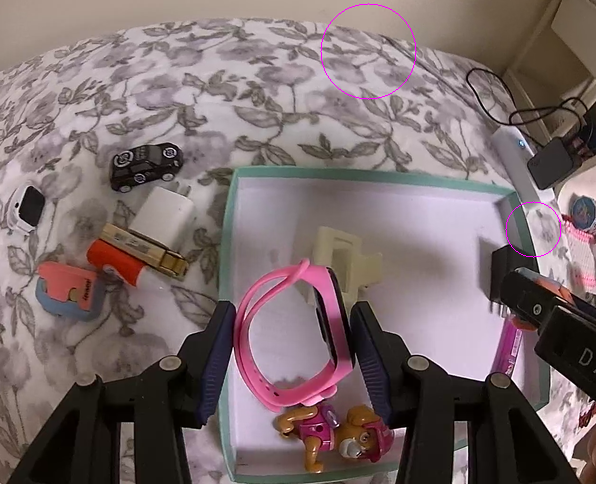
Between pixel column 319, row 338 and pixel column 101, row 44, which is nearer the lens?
pixel column 319, row 338

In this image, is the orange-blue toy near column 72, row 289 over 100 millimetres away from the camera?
Yes

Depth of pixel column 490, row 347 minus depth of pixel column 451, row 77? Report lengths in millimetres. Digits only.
-145

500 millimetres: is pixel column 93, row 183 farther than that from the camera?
No

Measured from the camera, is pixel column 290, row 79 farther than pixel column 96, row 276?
Yes

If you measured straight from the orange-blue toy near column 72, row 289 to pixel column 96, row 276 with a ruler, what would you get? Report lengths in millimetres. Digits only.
26

